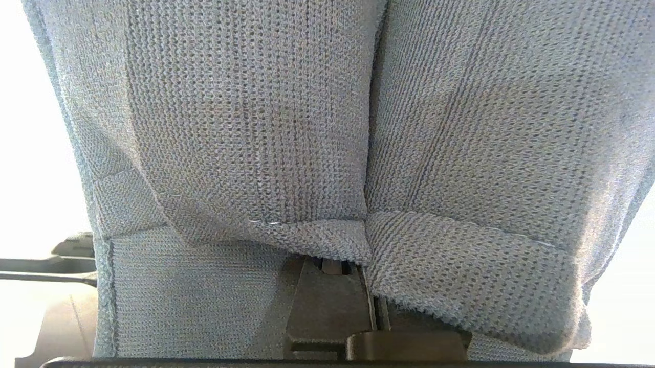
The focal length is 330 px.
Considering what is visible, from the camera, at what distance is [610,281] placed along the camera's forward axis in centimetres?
57.0

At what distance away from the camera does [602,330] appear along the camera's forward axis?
57.7 cm

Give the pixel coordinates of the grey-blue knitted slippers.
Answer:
(245,128)

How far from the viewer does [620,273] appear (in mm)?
570
